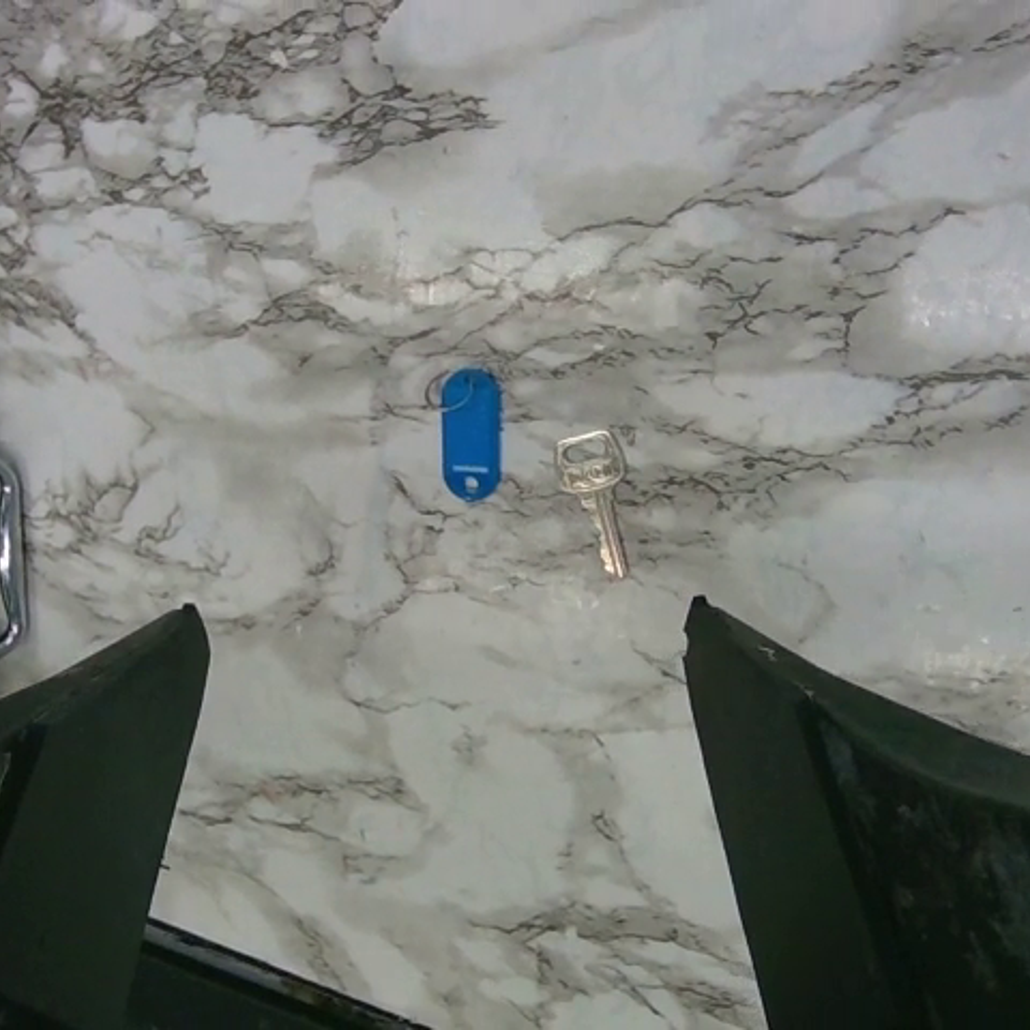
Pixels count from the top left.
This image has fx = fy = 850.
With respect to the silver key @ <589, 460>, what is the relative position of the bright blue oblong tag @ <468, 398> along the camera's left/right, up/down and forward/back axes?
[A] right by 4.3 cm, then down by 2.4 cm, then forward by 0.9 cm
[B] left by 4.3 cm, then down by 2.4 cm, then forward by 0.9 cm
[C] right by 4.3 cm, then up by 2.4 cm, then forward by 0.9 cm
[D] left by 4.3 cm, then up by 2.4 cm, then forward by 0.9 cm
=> [D]
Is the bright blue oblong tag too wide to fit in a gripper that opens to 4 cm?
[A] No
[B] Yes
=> [A]
